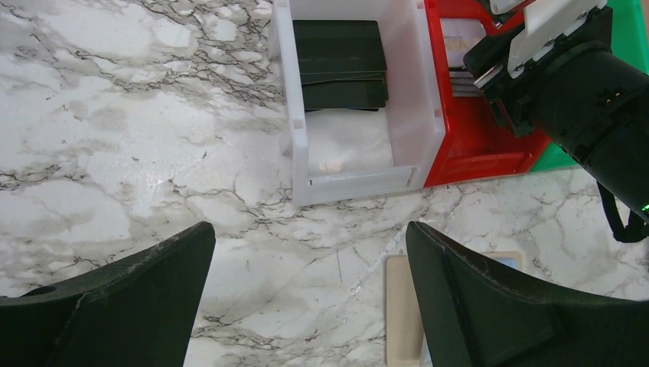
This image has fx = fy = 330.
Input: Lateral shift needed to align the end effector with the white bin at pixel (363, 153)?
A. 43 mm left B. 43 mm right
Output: B
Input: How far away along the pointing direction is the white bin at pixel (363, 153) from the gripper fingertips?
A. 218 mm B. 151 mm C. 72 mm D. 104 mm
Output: B
